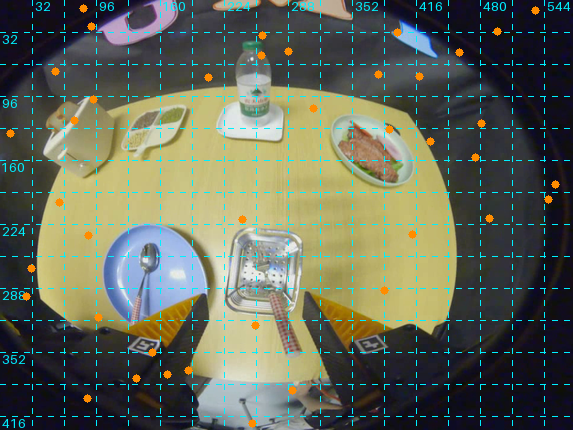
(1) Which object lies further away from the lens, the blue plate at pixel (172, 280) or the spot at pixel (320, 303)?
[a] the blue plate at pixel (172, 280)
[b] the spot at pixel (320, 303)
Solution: [a]
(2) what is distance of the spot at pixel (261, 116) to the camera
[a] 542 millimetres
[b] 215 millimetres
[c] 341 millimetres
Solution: [c]
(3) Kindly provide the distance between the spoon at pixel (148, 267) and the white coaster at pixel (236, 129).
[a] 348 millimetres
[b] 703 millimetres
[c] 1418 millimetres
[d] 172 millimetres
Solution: [a]
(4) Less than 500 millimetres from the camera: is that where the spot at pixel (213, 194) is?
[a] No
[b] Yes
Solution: [b]
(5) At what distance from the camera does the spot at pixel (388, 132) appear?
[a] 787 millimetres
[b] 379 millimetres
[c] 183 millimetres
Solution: [b]
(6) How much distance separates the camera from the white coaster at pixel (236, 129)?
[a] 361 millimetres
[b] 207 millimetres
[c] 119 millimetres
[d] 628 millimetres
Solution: [a]
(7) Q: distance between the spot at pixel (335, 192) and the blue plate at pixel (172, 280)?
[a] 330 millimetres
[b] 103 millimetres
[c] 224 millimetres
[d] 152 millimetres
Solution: [a]
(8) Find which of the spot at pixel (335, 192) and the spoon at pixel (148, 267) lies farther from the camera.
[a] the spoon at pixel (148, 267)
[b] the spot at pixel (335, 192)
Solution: [b]
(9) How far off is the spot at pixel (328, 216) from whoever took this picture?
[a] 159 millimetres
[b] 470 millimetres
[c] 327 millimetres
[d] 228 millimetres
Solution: [c]
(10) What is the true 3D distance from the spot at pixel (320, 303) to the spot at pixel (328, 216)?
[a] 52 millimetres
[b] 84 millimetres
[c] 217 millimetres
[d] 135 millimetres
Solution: [c]
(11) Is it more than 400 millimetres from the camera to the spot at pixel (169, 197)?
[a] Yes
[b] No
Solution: [b]
